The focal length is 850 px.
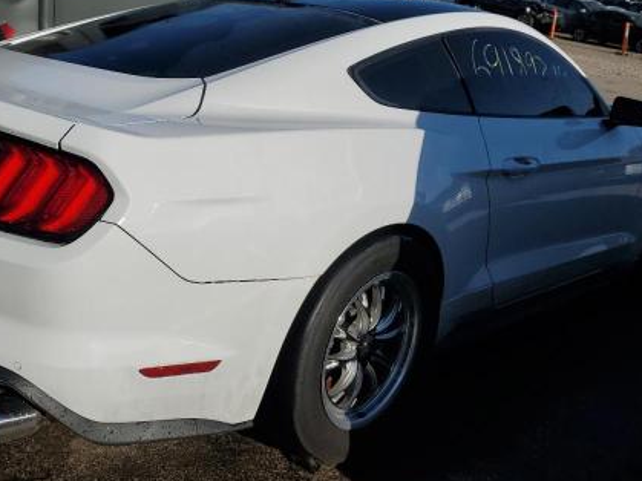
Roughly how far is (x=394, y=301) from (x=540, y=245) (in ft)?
2.83

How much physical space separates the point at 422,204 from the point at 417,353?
0.61 m

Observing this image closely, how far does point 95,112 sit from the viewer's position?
7.34 ft

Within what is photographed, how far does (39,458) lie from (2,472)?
13cm

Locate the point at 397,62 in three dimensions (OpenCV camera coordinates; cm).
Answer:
(27, -63, 299)

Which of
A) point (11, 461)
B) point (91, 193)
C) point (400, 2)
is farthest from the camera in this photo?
point (400, 2)

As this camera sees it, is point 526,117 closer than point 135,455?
No

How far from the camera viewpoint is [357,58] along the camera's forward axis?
2.85 metres

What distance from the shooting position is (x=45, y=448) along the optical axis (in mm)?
2698

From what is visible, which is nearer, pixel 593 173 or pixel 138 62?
pixel 138 62

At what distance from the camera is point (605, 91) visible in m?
15.9

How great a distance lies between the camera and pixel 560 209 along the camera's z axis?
3.55m

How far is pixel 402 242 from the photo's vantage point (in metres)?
2.75

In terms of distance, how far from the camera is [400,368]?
10.0 ft

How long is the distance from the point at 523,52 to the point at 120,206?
223 centimetres

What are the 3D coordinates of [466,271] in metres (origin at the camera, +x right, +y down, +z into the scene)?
(0.52, 0.11, 3.11)

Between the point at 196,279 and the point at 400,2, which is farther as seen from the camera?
the point at 400,2

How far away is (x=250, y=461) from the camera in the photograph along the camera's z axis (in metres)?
2.79

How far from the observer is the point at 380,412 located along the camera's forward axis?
3014 mm

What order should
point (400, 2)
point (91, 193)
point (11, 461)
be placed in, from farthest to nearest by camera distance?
1. point (400, 2)
2. point (11, 461)
3. point (91, 193)

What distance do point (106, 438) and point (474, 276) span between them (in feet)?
5.02

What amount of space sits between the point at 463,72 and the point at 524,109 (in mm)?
397

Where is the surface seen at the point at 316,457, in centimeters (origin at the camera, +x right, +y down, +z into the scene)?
(-2, 69, 273)
